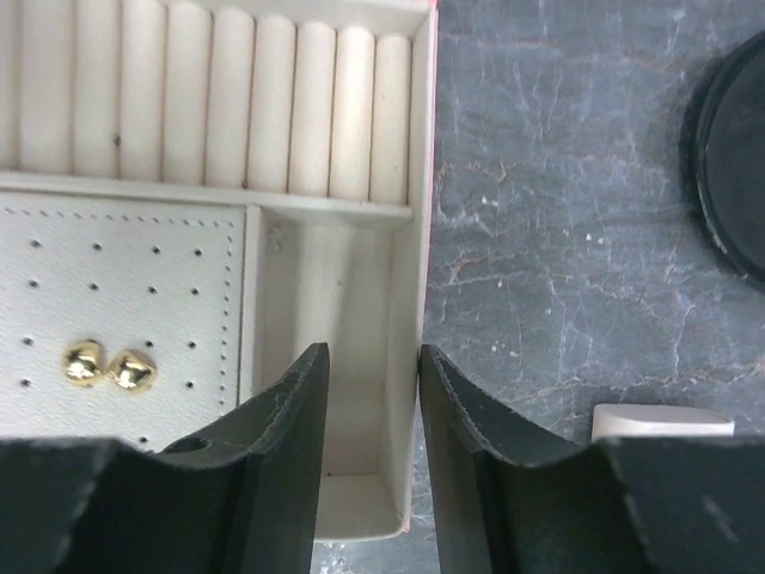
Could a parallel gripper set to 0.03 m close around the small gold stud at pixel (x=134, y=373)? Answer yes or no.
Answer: yes
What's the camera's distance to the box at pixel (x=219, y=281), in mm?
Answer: 141 mm
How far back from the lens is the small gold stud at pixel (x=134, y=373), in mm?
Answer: 136 mm
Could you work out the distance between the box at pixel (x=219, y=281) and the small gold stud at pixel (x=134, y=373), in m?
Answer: 0.036 m
